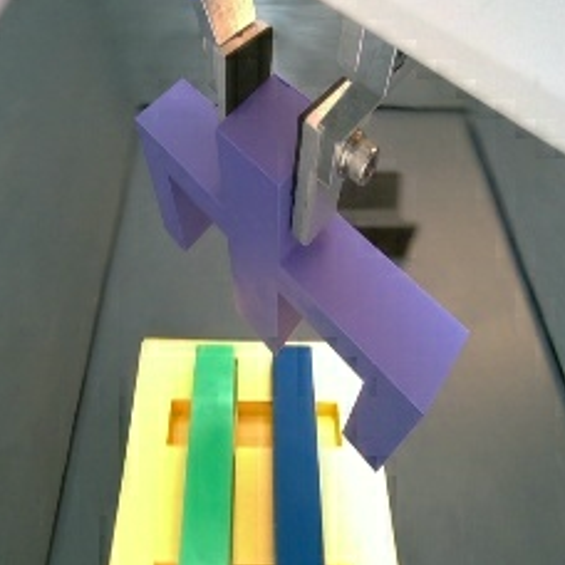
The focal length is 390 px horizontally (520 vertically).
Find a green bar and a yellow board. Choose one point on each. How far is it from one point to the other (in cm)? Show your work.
Green bar: pixel (209, 506), depth ≈ 30.1 cm
Yellow board: pixel (358, 521), depth ≈ 32.0 cm
Offset across the image ≈ 12.3 cm
Depth offset = 32.0 − 30.1 = 1.9 cm
Total distance = √(offset across the image² + depth offset²) = √(12.3² + 1.9²) = 12.4 cm
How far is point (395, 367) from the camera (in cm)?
14.0
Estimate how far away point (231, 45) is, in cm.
13.7
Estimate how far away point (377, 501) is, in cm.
32.7
